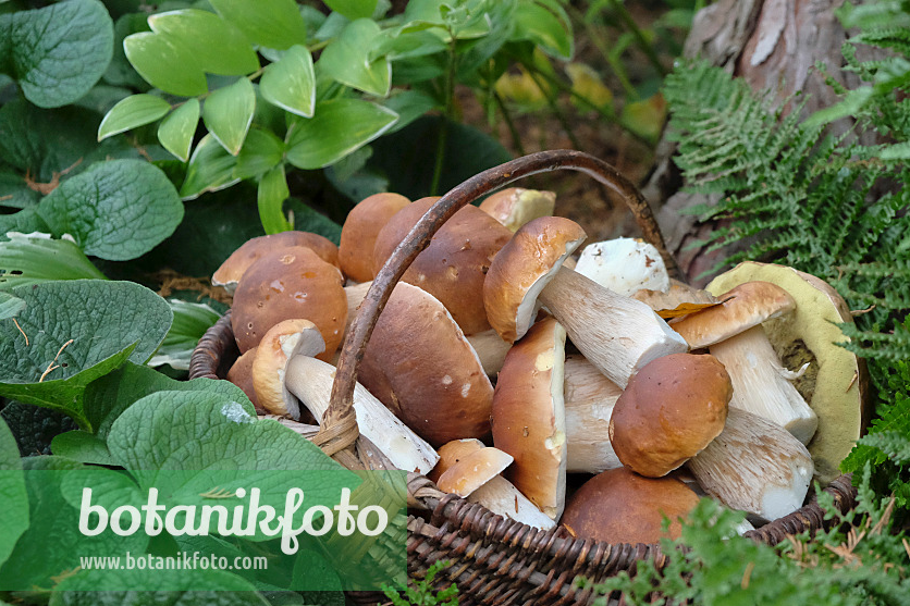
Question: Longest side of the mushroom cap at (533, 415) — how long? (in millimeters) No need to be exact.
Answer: In the real world, the longest dimension of the mushroom cap at (533, 415) is about 121 millimetres.

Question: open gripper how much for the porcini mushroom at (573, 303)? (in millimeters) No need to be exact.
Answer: The porcini mushroom at (573, 303) has a width of 84 millimetres.

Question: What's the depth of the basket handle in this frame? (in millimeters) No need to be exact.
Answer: The basket handle is at a depth of 499 millimetres.

